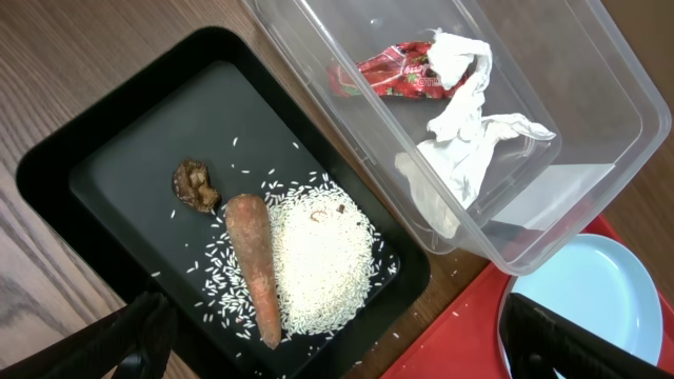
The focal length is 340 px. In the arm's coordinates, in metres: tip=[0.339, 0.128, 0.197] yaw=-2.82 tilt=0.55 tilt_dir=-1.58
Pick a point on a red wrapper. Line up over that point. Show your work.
Red wrapper: pixel (395, 72)
Spot straight below the gripper: (289, 244)
Offset right in the picture ≈ 0.090 m
Offset up in the picture ≈ 0.153 m
Picture right, in the arm's axes = (cos(yaw), sin(yaw)) = (cos(-2.82), sin(-2.82)) = (-0.949, -0.316)
Picture up, in the arm's axes = (-sin(yaw), cos(yaw)) = (0.316, -0.949)
Move = offset right × picture right + offset up × picture up = 0.090 × (-0.949, -0.316) + 0.153 × (0.316, -0.949) = (-0.037, -0.174) m
New position = tip + move = (0.339, 0.128) + (-0.037, -0.174) = (0.302, -0.046) m
Distance to move = √((-0.037)² + (-0.174)²) = 0.178 m
Lined up to begin with (within 0.02 m)? 0.178 ≥ 0.02, so no
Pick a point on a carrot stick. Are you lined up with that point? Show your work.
Carrot stick: pixel (256, 262)
Spot straight below the gripper: (289, 244)
Offset right in the picture ≈ -0.027 m
Offset up in the picture ≈ -0.011 m
Picture right, in the arm's axes = (cos(yaw), sin(yaw)) = (cos(-2.82), sin(-2.82)) = (-0.949, -0.316)
Picture up, in the arm's axes = (-sin(yaw), cos(yaw)) = (0.316, -0.949)
Move = offset right × picture right + offset up × picture up = -0.027 × (-0.949, -0.316) + (-0.011) × (0.316, -0.949) = (0.022, 0.019) m
New position = tip + move = (0.339, 0.128) + (0.022, 0.019) = (0.361, 0.147) m
Distance to move = √(0.022² + 0.019²) = 0.029 m
Lined up (within 0.02 m)? 0.029 ≥ 0.02, so no
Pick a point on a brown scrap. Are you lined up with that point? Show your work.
Brown scrap: pixel (195, 184)
Spot straight below the gripper: (289, 244)
Offset right in the picture ≈ -0.075 m
Offset up in the picture ≈ 0.048 m
Picture right, in the arm's axes = (cos(yaw), sin(yaw)) = (cos(-2.82), sin(-2.82)) = (-0.949, -0.316)
Picture up, in the arm's axes = (-sin(yaw), cos(yaw)) = (0.316, -0.949)
Move = offset right × picture right + offset up × picture up = -0.075 × (-0.949, -0.316) + 0.048 × (0.316, -0.949) = (0.086, -0.022) m
New position = tip + move = (0.339, 0.128) + (0.086, -0.022) = (0.425, 0.106) m
Distance to move = √(0.086² + (-0.022)²) = 0.089 m
Lined up (within 0.02 m)? 0.089 ≥ 0.02, so no
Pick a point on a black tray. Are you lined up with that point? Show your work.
Black tray: pixel (63, 180)
Spot straight below the gripper: (289, 244)
Offset right in the picture ≈ -0.175 m
Offset up in the picture ≈ 0.051 m
Picture right, in the arm's axes = (cos(yaw), sin(yaw)) = (cos(-2.82), sin(-2.82)) = (-0.949, -0.316)
Picture up, in the arm's axes = (-sin(yaw), cos(yaw)) = (0.316, -0.949)
Move = offset right × picture right + offset up × picture up = -0.175 × (-0.949, -0.316) + 0.051 × (0.316, -0.949) = (0.182, 0.007) m
New position = tip + move = (0.339, 0.128) + (0.182, 0.007) = (0.521, 0.135) m
Distance to move = √(0.182² + 0.007²) = 0.182 m
Lined up (within 0.02 m)? 0.182 ≥ 0.02, so no
